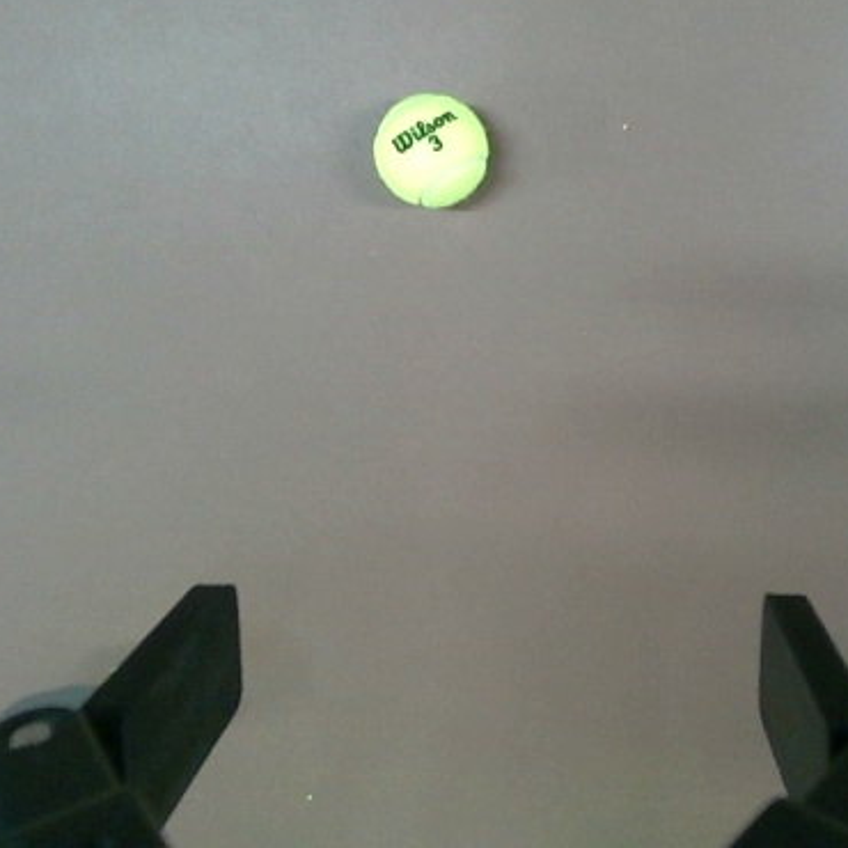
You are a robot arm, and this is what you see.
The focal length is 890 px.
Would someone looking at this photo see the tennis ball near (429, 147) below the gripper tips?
No.

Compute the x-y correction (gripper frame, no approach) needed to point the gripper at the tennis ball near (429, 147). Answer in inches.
Shift 2.5in to the left and 4.9in up.

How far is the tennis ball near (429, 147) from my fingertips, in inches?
The tennis ball near (429, 147) is 15.3in away.

